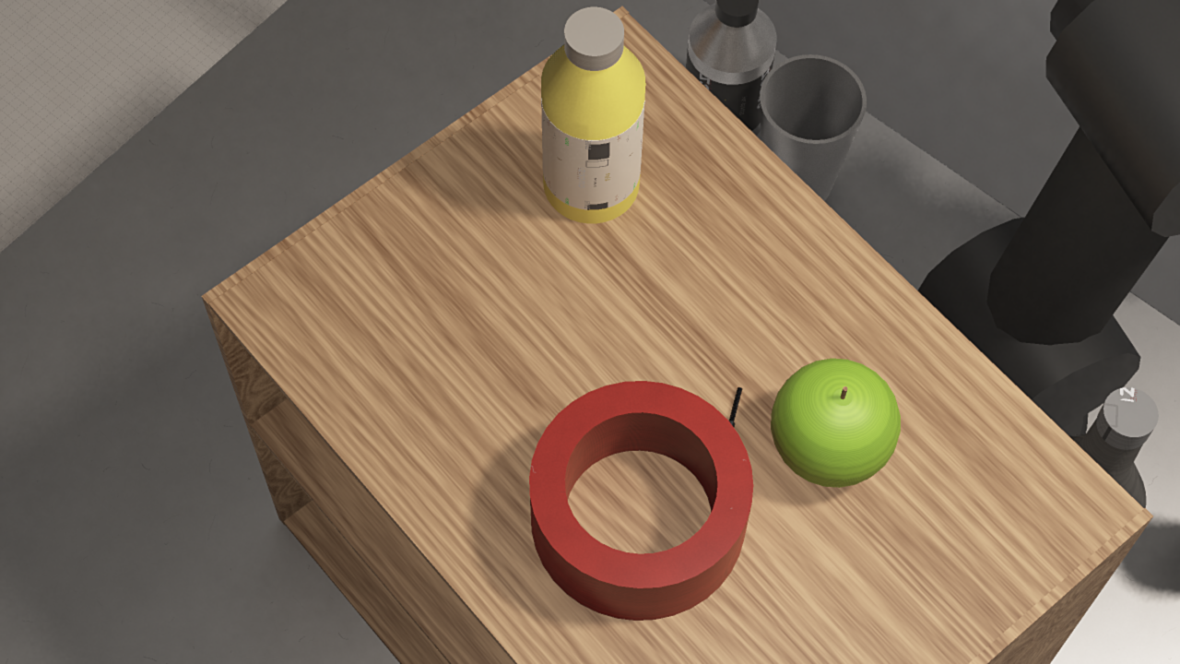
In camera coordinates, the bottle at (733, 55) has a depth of 1.4 metres.
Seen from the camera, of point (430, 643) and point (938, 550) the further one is point (430, 643).
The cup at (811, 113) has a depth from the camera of 1.5 metres.
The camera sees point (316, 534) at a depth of 1.4 metres.
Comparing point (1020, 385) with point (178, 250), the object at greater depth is point (178, 250).
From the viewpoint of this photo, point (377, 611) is 1.3 metres away.
